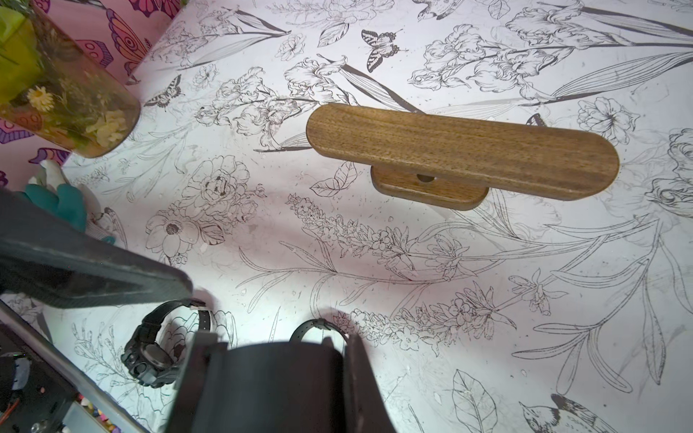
closer: point x=276, y=330 or point x=265, y=101: point x=276, y=330
Euclidean point x=518, y=186–point x=426, y=330 (meters): 0.146
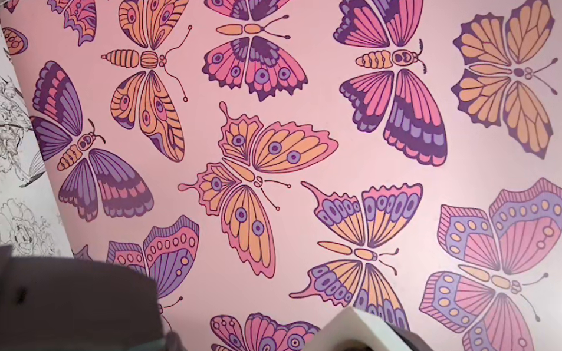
Euclidean point x=275, y=10–point x=528, y=325 (meters): 0.577
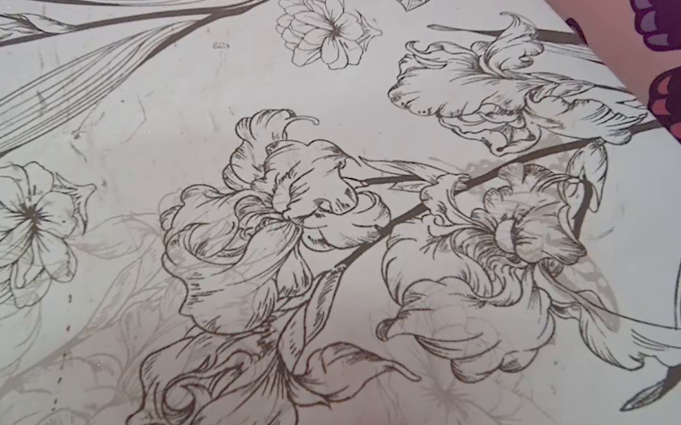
Euclidean point x=470, y=58–point x=291, y=252 (meters): 0.151
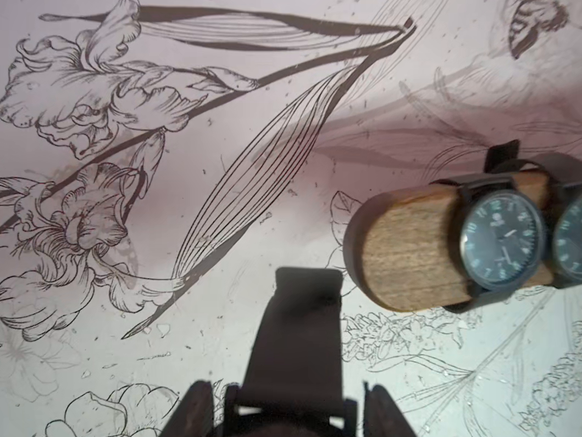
Euclidean point x=179, y=366–point x=43, y=273 (meters): 0.095
